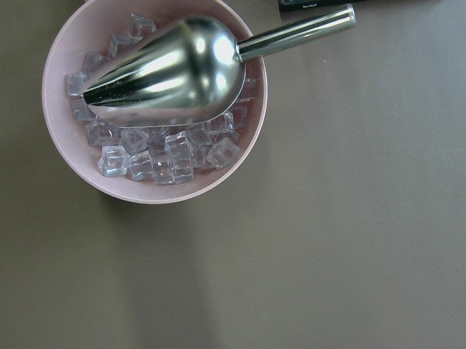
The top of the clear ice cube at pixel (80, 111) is 0.07 meters above the table.
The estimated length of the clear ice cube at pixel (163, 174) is 0.03 meters.
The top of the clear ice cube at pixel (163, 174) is 0.05 meters above the table.
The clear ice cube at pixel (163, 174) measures 0.02 meters across.
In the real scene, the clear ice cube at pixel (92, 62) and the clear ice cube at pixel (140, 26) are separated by 0.06 meters, point to point.
